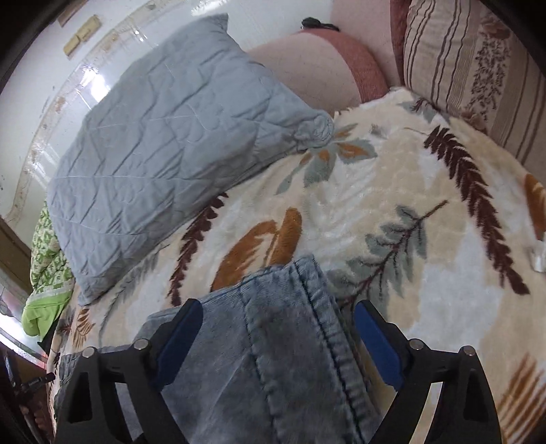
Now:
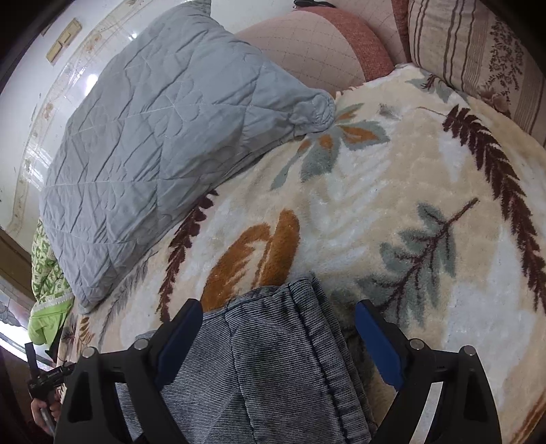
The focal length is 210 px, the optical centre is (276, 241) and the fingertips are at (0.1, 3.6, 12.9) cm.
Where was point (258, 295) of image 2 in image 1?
[269, 270]
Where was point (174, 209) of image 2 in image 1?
[188, 206]
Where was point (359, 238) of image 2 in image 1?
[349, 230]
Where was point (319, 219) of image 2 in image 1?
[317, 216]
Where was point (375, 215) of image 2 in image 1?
[362, 214]
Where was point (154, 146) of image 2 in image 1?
[176, 148]
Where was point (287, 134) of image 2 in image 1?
[291, 148]
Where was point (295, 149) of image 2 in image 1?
[297, 161]
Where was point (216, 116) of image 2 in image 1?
[234, 128]
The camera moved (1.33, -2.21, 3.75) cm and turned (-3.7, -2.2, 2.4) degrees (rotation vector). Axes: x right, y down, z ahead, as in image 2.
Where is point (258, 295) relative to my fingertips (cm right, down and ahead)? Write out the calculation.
Same point in image 1: (269, 270)
Lens distortion: small
With the camera's turn undone = (269, 270) rotated by (3.7, 2.2, -2.4) degrees = (278, 256)
Parallax in y = 256 - 295 = -39 px
Pixels from centre = 256 - 241 = 15 px
Depth = (focal length * move down - pixels from centre * move ahead) / parallax = (210 * (-2.21) - 15 * 3.75) / (-39) = (-464.1 - 56.25) / (-39) = -520.35 / (-39) = 13.3 cm
Right of the camera = (x - centre x) * depth / focal length = (258 - 276) * 13.3 / 210 = -1.1 cm
Down from the camera = (y - centre y) * depth / focal length = (295 - 241) * 13.3 / 210 = 3.4 cm
Offset = (right, down, depth) - fingertips = (-1.1, 3.4, 13.3) - (0.1, 3.6, 12.9) = (-1.2, -0.2, 0.4) cm
Is that point where the fingertips would close? yes
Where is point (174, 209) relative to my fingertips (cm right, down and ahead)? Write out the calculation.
Same point in image 1: (188, 206)
Lens distortion: too large to triangulate
Depth: about 24.6 cm
Right of the camera: about -13.2 cm
Down from the camera: about -4.1 cm
Offset = (right, down, depth) - fingertips = (-13.2, -4.1, 24.6) - (0.1, 3.6, 12.9) = (-13.3, -7.7, 11.7) cm
Is that point where the fingertips would close? no
